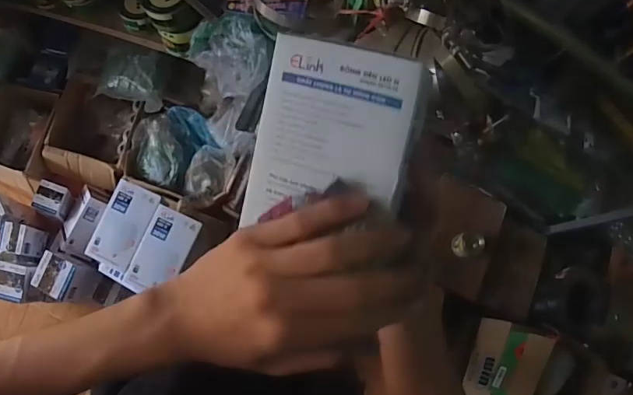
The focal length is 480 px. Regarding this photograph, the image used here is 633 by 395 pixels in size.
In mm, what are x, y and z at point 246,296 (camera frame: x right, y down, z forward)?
(-42, 60, 286)

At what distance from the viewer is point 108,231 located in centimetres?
94.3

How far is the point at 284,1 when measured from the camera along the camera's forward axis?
656 millimetres

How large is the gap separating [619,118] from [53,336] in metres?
1.01

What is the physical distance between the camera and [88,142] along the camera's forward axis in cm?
143.3

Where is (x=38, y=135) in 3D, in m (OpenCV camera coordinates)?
(-0.814, -0.198, 1.249)

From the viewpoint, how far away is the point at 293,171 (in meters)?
0.33

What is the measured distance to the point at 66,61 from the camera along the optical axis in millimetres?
1228

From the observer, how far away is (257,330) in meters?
0.28

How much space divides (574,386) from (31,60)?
1.77 meters

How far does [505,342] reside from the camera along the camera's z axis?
1.17 m

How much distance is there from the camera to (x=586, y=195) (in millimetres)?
1262

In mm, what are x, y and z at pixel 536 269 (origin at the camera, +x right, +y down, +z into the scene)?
(736, 217, 1457)

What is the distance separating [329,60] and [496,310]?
1.22 m

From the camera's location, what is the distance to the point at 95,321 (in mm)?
311
